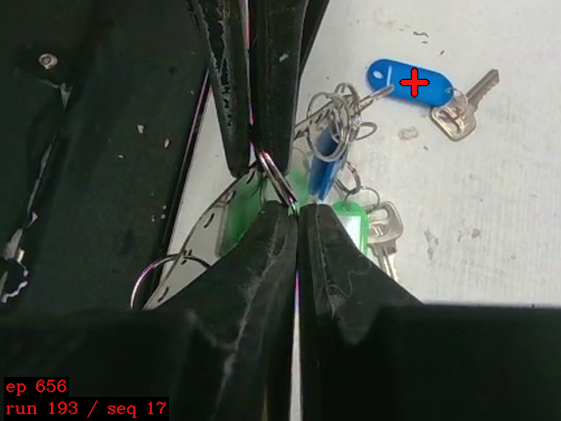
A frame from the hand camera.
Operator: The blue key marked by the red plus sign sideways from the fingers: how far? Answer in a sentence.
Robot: Measured sideways from the fingers, the position of the blue key marked by the red plus sign is 6.3 centimetres to the right.
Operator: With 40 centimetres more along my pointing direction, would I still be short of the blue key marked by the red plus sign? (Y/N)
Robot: N
